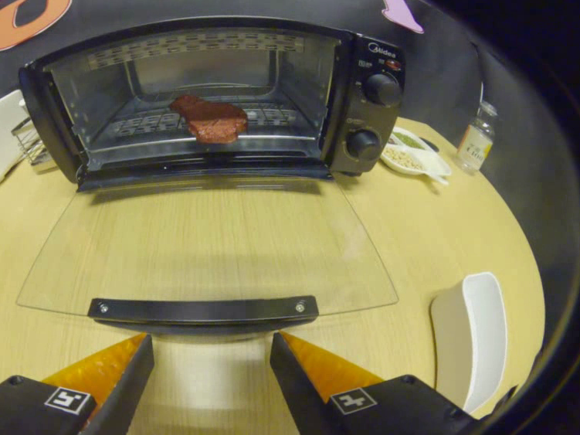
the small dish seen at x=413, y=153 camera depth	36.7 centimeters.
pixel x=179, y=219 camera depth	21.0 centimeters.
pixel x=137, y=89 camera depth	31.0 centimeters.
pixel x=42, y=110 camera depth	11.8 centimeters.
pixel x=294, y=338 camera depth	13.0 centimeters.
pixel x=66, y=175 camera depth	18.5 centimeters.
